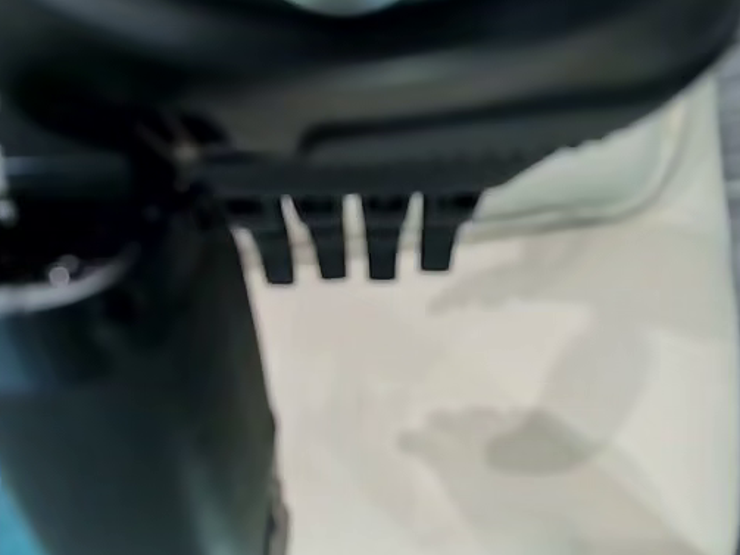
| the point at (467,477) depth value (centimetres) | 26.7 |
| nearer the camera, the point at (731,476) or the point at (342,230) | point at (342,230) |
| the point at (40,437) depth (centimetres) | 6.6 |
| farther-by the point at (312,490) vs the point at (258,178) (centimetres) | 25.9 |
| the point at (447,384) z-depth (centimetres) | 30.0 |
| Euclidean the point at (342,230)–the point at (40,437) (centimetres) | 7.6 |
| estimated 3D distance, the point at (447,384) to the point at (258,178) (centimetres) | 25.4 |
